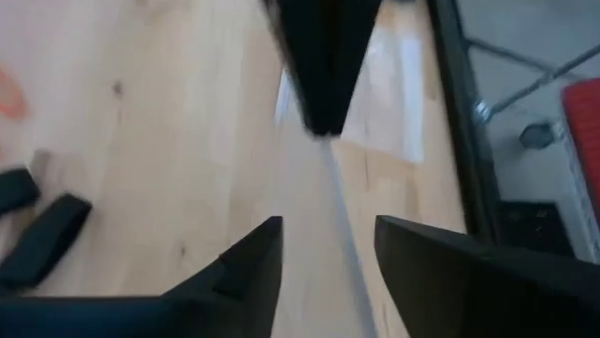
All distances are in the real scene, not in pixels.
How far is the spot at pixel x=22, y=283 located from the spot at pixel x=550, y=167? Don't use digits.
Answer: Seventy-five inches.
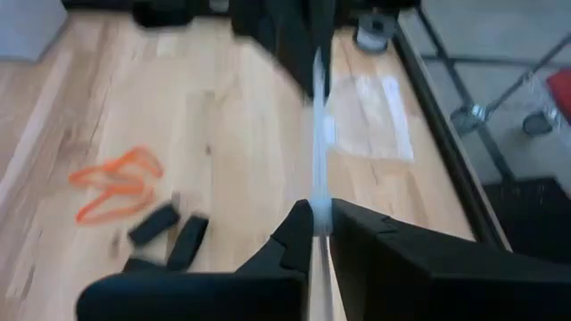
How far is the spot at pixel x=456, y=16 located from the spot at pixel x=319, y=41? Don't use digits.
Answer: Ninety-five inches.
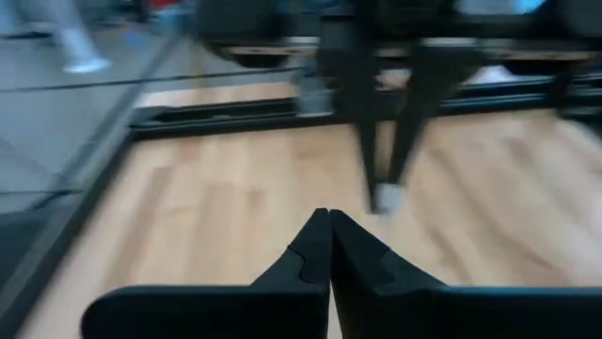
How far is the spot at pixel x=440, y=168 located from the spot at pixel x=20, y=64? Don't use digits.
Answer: One hundred fifty-four inches.
